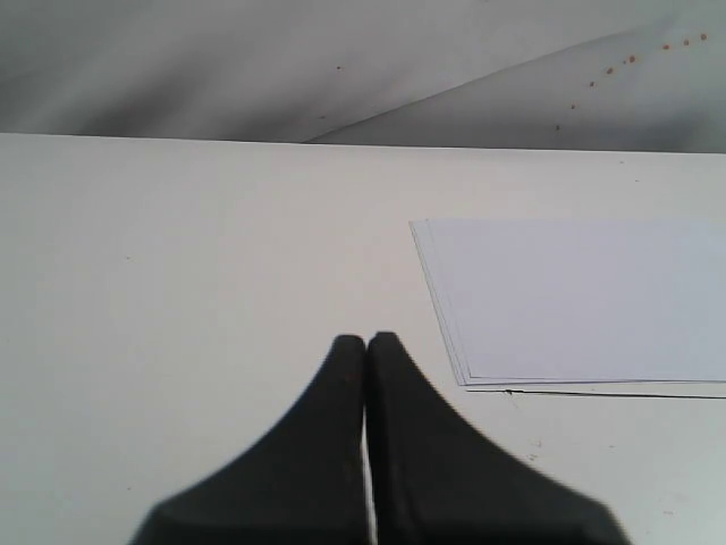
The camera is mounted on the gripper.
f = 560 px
Of the pair point (395, 414) and point (222, 31), the one farther out is point (222, 31).
Point (83, 198) lies at roughly 54.6 cm from the camera.
The distance from the camera to point (372, 262) is 48.4 cm.
